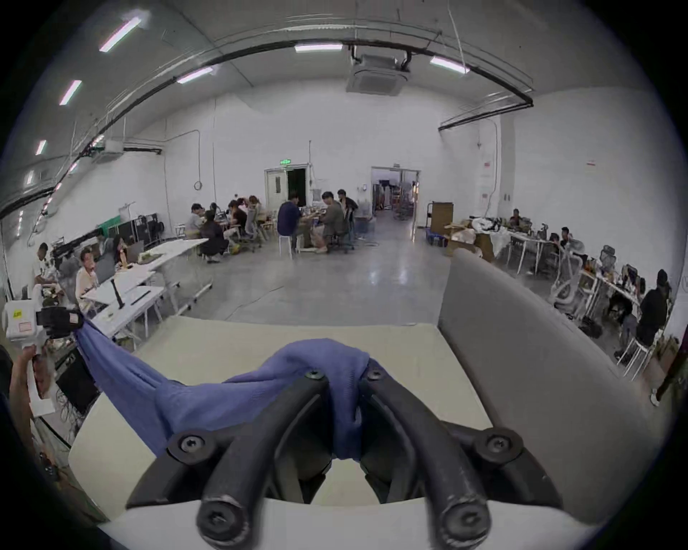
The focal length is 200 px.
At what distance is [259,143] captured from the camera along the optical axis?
17.612 ft

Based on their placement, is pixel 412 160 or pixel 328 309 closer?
pixel 328 309

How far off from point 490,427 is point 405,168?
7028 millimetres

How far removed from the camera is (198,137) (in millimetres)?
4917

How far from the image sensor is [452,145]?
561.4cm

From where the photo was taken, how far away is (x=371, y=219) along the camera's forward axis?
5.819 m

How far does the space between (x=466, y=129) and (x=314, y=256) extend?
7222 millimetres

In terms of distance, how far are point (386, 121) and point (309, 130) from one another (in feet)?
8.237

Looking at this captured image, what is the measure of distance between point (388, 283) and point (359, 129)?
5.378m

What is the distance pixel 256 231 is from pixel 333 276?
233.0 cm

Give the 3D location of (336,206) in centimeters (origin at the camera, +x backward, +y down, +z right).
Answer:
(-390.5, -136.2, -14.7)

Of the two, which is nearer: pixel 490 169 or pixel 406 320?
pixel 406 320

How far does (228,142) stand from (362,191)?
4916mm

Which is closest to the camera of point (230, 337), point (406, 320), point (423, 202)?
point (230, 337)

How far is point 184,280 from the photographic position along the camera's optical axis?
2906 millimetres

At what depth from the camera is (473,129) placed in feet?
17.329

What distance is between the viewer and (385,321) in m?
2.095

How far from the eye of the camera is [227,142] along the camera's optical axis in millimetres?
5191

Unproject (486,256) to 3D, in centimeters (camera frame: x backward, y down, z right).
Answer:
(-371.3, -40.7, 309.2)

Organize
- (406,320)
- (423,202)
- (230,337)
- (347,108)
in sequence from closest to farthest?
(230,337) < (406,320) < (347,108) < (423,202)

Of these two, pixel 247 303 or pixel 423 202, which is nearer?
pixel 247 303

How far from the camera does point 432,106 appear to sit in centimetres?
501.0

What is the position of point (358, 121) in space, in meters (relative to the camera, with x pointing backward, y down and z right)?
(-5.293, -4.915, 0.461)
